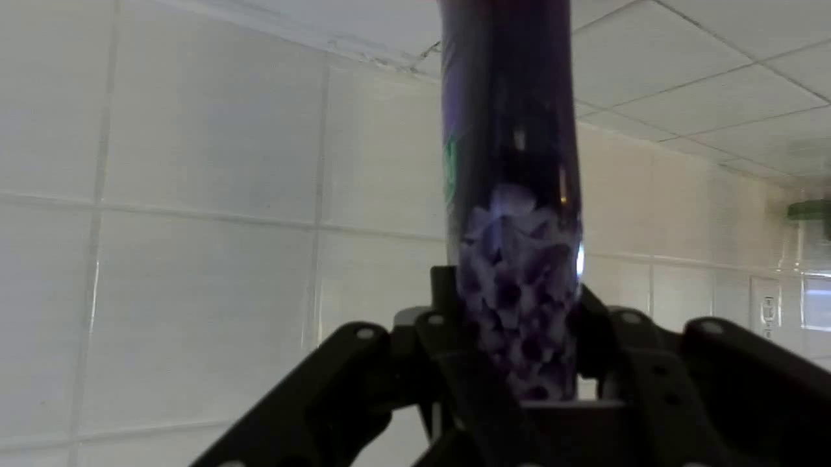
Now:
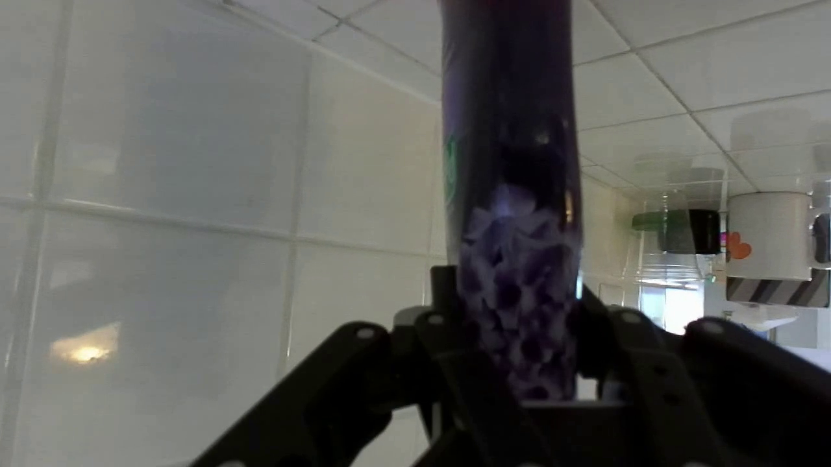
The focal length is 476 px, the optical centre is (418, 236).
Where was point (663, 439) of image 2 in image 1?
on the gripper
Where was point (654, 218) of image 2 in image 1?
[816, 206]
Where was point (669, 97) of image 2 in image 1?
[806, 93]
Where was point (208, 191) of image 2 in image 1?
[404, 208]
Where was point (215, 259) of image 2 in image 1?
[410, 256]
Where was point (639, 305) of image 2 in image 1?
[801, 298]
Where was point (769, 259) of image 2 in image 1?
out of view
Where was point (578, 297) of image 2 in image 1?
on the gripper
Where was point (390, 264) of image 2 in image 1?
hidden
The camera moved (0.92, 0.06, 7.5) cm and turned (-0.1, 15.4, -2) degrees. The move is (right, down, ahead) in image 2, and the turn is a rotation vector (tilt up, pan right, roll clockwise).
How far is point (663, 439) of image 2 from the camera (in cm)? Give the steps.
In image 1: it moves with the camera, so can't triangulate
Depth ~ 7.6 cm
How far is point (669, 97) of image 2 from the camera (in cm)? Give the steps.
In image 1: (806, 93)
Lens distortion: small
With the camera's turn undone = (806, 93) rotated by (0.1, -15.4, 2) degrees = (632, 124)
Parallax in x = 632 - 669 = -37 px
Pixels from centre = 632 - 418 = 214 px
Depth = (focal length * move right - pixels from centre * move ahead) / parallax = (476 * 0.92 - 214 * 7.5) / (-37) = (437.92 - 1605) / (-37) = -1167.08 / (-37) = 31.5 cm
